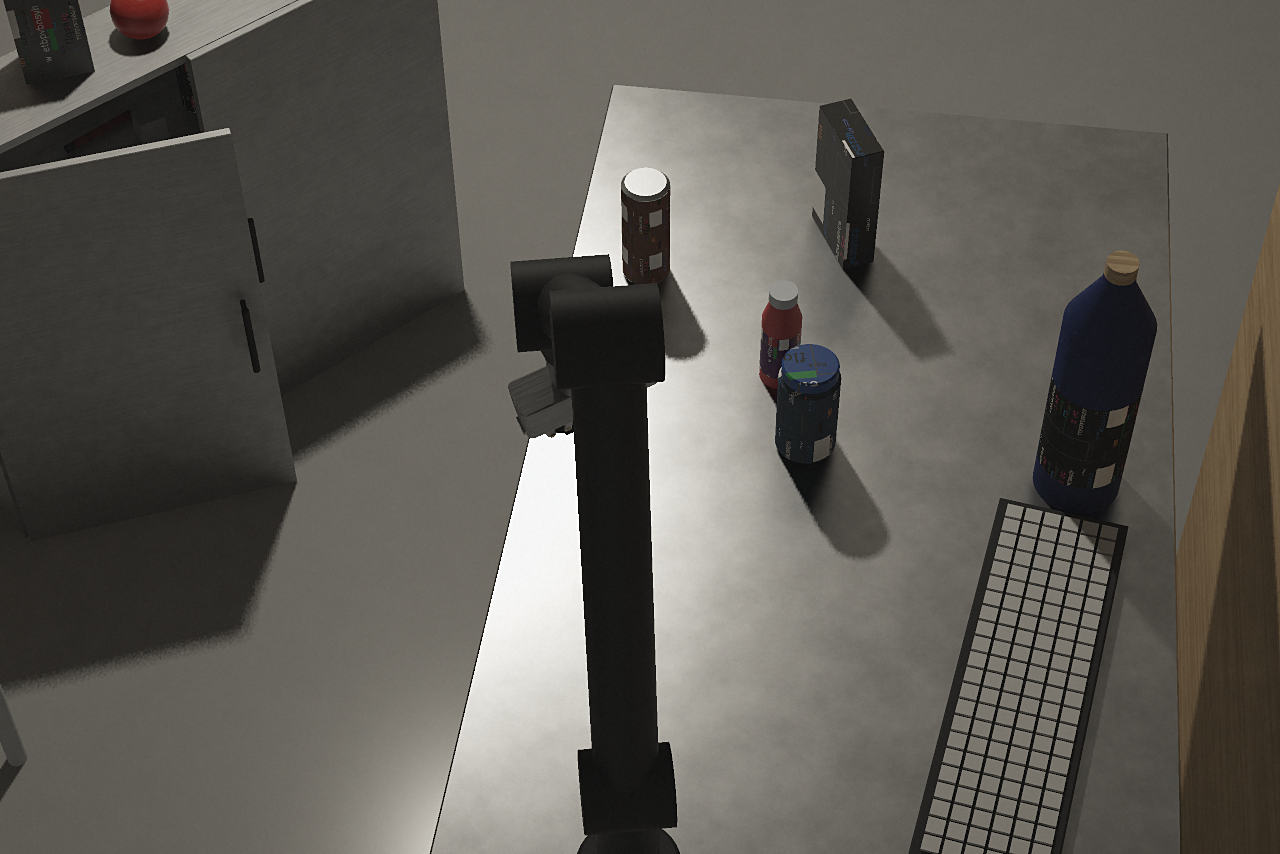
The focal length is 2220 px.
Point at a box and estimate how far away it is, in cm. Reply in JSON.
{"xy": [847, 183], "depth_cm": 238.9}
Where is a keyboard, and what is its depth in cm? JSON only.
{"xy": [1022, 686], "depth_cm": 208.4}
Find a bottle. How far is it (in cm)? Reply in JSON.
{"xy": [1095, 390], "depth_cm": 210.6}
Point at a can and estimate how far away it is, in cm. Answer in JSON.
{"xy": [645, 226], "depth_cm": 239.2}
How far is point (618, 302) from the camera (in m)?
1.56
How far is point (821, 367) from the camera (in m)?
2.21
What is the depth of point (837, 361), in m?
2.22
